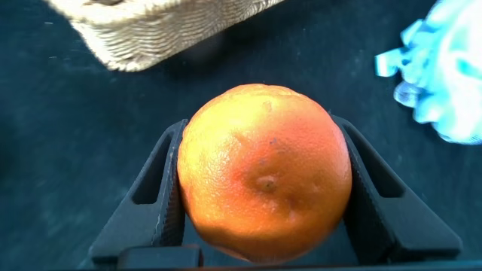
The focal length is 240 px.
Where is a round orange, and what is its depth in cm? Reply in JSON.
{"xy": [265, 168], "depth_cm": 7.2}
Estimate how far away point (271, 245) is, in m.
0.077
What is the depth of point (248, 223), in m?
0.075
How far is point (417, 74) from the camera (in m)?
0.200
